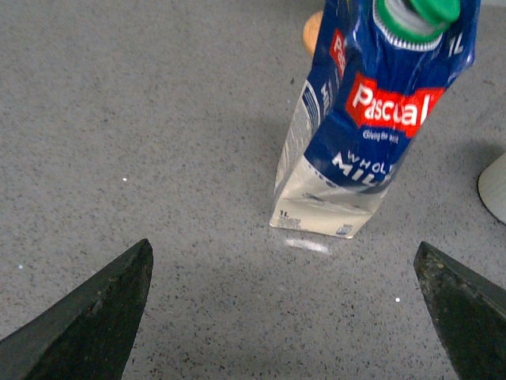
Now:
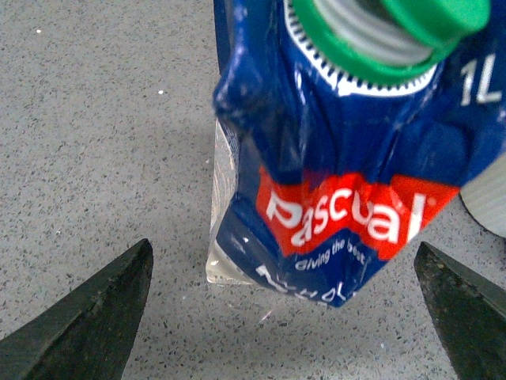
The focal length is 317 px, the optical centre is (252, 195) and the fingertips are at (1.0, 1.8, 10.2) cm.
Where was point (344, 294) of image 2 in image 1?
[385, 169]
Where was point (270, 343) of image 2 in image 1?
[314, 275]
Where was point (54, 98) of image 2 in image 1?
[165, 88]
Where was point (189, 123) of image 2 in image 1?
[262, 115]
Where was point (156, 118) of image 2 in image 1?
[239, 109]
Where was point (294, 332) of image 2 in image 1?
[333, 270]
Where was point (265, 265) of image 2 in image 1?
[340, 152]
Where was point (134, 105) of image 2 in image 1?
[222, 98]
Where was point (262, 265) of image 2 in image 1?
[338, 154]
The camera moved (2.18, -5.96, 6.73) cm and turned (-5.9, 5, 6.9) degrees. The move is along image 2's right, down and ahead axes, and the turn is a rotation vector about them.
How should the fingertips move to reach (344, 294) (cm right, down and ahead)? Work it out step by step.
Match in image 1: (385, 169)
Lens distortion: small
Corrected for the turn = (385, 169) rotated by (5.9, -5, -6.9) degrees = (350, 123)
Shift in y = 123 - 294 = -171 px
Pixels from centre = 123 - 195 = -72 px
Depth = (focal length · move down - pixels from centre · move ahead) / shift = (317 · (-5.96) - (-72) · 6.73) / (-171) = (-1889.32 - (-484.56)) / (-171) = -1404.76 / (-171) = 8.2 cm
Right of the camera = (x - centre x) · depth / focal length = (344 - 252) · 8.2 / 317 = 2.4 cm
Down from the camera = (y - centre y) · depth / focal length = (294 - 195) · 8.2 / 317 = 2.6 cm
Offset = (right, down, depth) - fingertips = (2.4, 2.6, 8.2) - (1.0, 1.8, 10.2) = (1.4, 0.8, -2.0) cm
Would the fingertips close on that exact spot? yes
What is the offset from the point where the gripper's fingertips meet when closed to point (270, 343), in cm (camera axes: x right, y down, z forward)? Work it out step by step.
Match in image 1: (314, 275)
Lens distortion: small
Corrected for the turn = (314, 275) rotated by (5.9, -5, -6.9) degrees = (292, 234)
Shift in y = 234 - 343 = -109 px
Pixels from centre = 234 - 195 = 39 px
Depth = (focal length · move down - pixels from centre · move ahead) / shift = (317 · (-5.96) - 39 · 6.73) / (-109) = (-1889.32 - 262.47) / (-109) = -2151.79 / (-109) = 19.7 cm
Right of the camera = (x - centre x) · depth / focal length = (270 - 252) · 19.7 / 317 = 1.1 cm
Down from the camera = (y - centre y) · depth / focal length = (343 - 195) · 19.7 / 317 = 9.2 cm
Offset = (right, down, depth) - fingertips = (1.1, 9.2, 19.7) - (1.0, 1.8, 10.2) = (0.1, 7.4, 9.5) cm
Would the fingertips close on that exact spot? no
